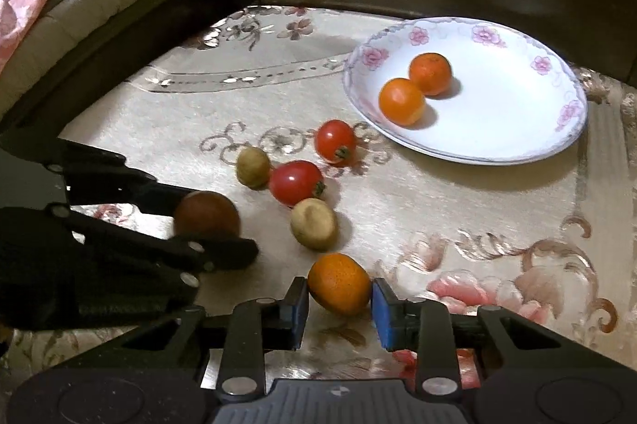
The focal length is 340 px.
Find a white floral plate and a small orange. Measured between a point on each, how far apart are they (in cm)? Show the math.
White floral plate: at (513, 106), depth ≈ 23.0 cm
Small orange: at (400, 100), depth ≈ 21.4 cm
Difference in the image plane ≈ 9.2 cm
Depth difference = 23.0 - 21.4 = 1.6 cm
Total distance = sqrt(difference in the image plane^2 + depth difference^2) = sqrt(9.2^2 + 1.6^2) = 9.3 cm
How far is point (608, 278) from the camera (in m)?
0.151
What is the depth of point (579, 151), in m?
0.206
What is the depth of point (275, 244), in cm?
20.0
